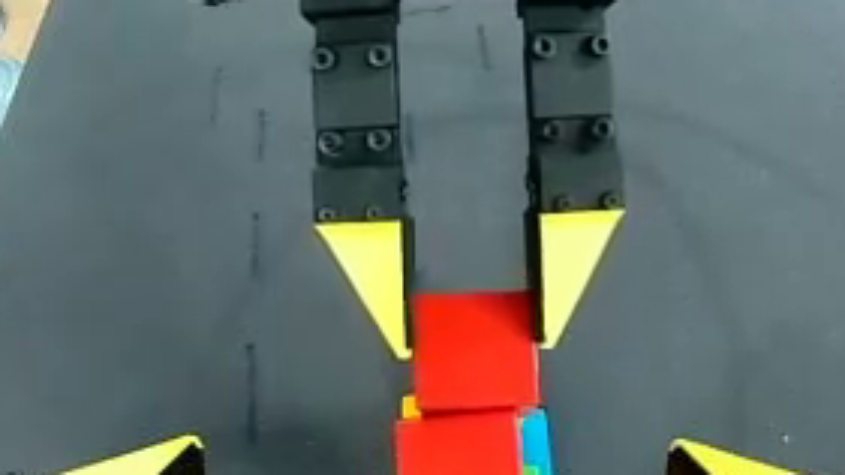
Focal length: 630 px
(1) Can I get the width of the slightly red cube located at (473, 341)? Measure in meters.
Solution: 0.031
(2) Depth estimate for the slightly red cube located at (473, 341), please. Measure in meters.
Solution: 0.162
